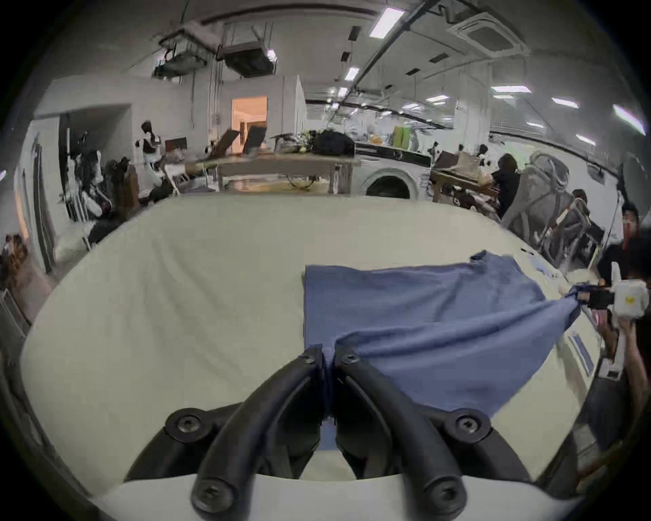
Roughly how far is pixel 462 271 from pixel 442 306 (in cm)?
14.7

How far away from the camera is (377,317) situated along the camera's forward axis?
0.268m

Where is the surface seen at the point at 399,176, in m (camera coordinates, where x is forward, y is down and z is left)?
(1.191, -0.587, -0.509)

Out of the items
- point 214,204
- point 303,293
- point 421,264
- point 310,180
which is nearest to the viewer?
point 303,293

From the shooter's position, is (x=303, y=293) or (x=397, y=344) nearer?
(x=397, y=344)

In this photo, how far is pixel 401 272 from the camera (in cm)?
34.6

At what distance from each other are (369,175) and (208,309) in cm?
122.2

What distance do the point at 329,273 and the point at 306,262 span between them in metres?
0.069

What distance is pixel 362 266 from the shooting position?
38.5 cm

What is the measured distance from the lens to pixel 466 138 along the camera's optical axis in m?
4.213

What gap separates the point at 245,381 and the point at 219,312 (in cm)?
11.6

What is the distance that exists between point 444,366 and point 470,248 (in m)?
0.498

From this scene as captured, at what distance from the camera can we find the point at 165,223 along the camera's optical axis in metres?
0.497

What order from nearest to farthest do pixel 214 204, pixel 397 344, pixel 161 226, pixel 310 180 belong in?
pixel 397 344, pixel 161 226, pixel 214 204, pixel 310 180

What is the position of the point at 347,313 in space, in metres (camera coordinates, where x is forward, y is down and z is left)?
(0.271, 0.076, -0.031)

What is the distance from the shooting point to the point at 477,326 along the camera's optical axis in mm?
239

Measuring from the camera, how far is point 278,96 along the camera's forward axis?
4.129 metres

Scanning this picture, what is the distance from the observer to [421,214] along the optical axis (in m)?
0.750

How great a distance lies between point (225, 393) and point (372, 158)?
1317mm

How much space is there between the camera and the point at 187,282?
29.1 centimetres

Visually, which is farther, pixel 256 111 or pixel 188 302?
pixel 256 111

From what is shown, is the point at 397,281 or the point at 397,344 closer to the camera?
the point at 397,344

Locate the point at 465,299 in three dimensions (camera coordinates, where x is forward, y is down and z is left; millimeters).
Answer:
(302, 74, -267)
